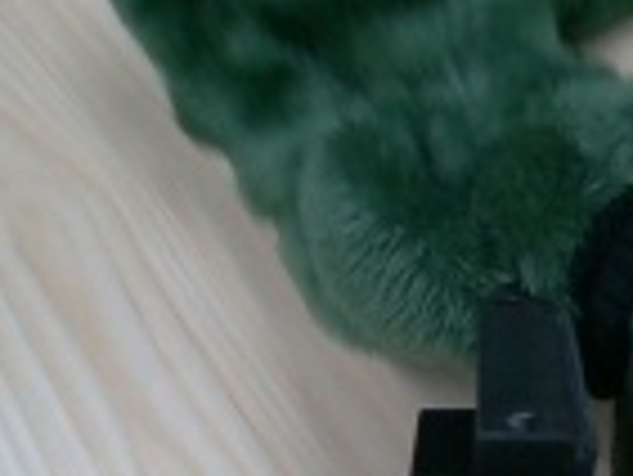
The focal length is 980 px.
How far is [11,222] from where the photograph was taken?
204 mm

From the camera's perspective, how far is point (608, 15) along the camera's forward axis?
199 mm

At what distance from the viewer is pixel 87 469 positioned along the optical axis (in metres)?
0.17

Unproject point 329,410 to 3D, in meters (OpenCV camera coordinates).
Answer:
(0.003, 0.029, 0.166)

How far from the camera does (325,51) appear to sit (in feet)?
0.60

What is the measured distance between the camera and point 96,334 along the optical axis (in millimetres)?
185

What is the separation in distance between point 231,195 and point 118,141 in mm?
30

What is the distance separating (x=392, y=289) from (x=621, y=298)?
39 mm

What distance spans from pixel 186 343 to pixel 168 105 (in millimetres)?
58

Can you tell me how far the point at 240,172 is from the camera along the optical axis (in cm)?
18.4

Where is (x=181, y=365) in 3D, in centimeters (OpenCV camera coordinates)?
(-2.3, 2.3, 17.7)

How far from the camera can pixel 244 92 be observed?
0.19 meters

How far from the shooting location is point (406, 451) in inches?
6.23

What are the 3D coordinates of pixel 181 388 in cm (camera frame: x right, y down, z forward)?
(-2.2, 2.6, 17.4)

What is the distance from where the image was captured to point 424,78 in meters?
0.17
